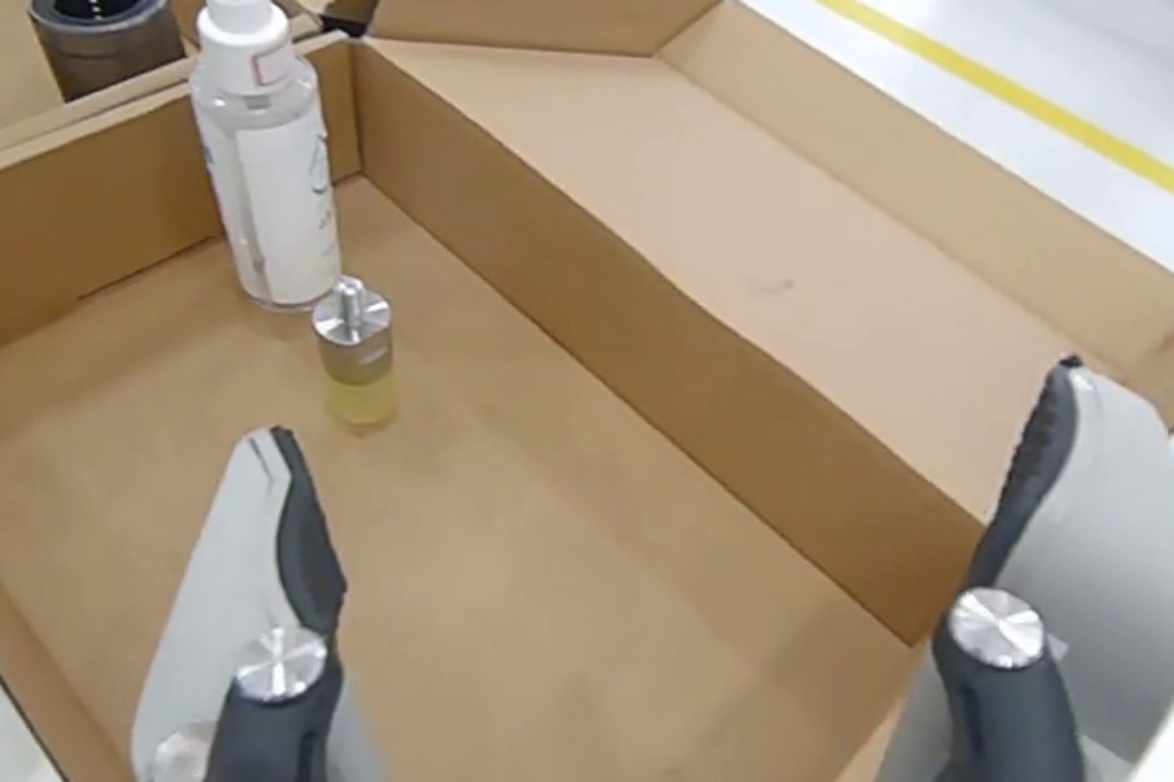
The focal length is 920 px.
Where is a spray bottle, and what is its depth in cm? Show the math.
Location: (269, 145)
Edges: (198, 129), (321, 106)
Size in pixels = sqrt((321 - 198)^2 + (129 - 106)^2) = 125 px
Actual size ≈ 4.0 cm
Distance = focal length * actual size / size in pixels = 920 * 4.0 / 125 = 29.4 cm
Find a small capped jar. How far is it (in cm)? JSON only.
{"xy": [356, 358], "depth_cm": 31.0}
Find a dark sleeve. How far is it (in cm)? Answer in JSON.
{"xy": [97, 27], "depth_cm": 34.2}
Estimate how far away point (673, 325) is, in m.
0.330
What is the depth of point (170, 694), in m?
0.092
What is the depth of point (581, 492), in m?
0.338
